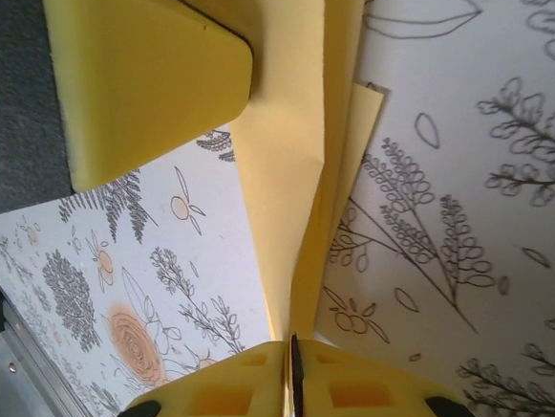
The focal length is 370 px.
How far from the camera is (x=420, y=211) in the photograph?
0.074 meters

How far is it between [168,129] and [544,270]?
0.236 ft

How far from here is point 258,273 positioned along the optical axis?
0.356ft

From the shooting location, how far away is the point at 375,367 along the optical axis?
0.073 metres

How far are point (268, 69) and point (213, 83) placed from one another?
0.015 meters

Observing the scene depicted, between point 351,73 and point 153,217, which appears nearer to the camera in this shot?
point 351,73

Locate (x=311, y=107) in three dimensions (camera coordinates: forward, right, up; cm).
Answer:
(7.8, 0.7, 2.1)

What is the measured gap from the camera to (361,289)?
0.088 m

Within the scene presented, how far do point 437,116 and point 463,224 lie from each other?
0.069 ft

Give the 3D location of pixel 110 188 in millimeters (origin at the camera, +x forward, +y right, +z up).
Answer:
(147, -65, 8)

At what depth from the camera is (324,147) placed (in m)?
0.080

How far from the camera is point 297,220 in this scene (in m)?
0.089

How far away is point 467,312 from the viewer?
7.4 centimetres

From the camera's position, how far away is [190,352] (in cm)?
14.4

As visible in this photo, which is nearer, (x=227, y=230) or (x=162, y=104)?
(x=162, y=104)

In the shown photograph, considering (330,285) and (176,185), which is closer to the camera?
(330,285)

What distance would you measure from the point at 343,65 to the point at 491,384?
0.072 meters
